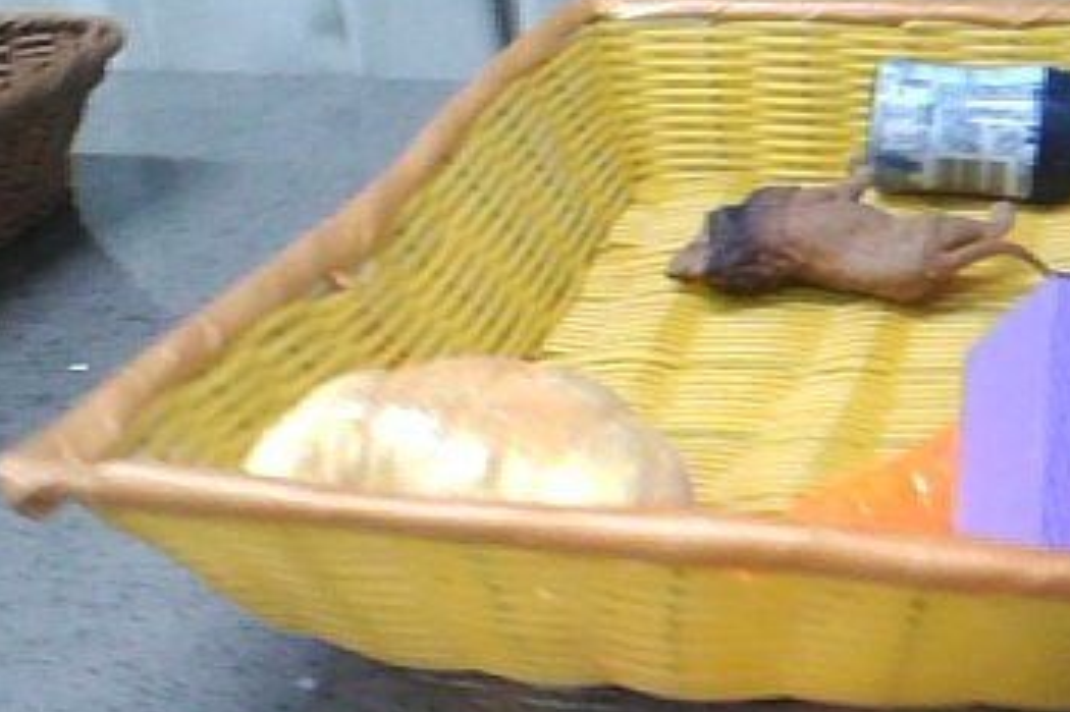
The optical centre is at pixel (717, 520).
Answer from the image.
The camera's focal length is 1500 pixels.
Camera-frame coordinates of the blue-white label (x right, y up, z backward), in meters? -> 0.094, 0.140, -0.539
With the camera at the origin and axes x right, y up, z backward, what are the coordinates of the bread roll in meters? -> -0.054, 0.019, -0.326
